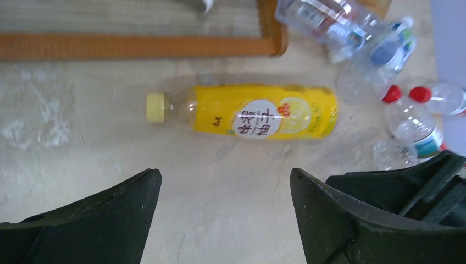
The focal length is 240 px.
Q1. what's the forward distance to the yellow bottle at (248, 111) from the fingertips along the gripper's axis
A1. Approx. 10 centimeters.

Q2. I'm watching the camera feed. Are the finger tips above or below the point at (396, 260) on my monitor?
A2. In the photo, the finger tips are above the point at (396, 260).

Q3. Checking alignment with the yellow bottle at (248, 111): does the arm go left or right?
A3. I'd say right.

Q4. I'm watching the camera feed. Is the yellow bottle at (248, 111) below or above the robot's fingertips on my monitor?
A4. In the picture, the yellow bottle at (248, 111) is above the robot's fingertips.

